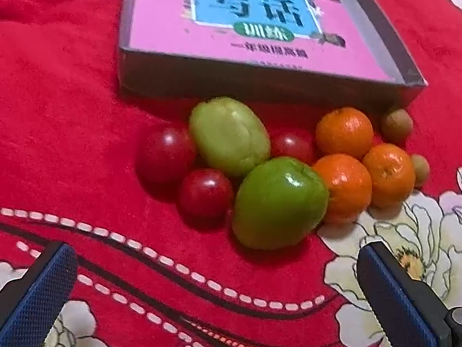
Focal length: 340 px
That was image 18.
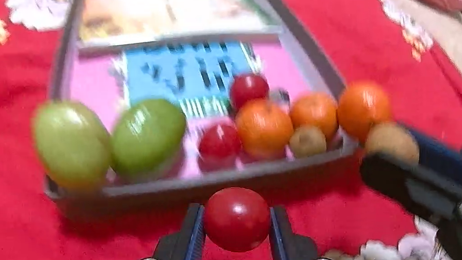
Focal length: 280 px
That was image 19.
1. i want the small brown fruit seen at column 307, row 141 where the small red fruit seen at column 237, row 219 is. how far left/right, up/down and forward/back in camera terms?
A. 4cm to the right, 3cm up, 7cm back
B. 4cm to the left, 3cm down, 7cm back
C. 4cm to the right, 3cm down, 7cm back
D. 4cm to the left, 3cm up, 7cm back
B. 4cm to the left, 3cm down, 7cm back
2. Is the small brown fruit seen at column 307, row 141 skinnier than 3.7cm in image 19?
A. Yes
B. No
A. Yes
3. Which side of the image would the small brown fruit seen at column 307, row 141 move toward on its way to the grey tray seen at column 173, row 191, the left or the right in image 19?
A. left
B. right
A. left
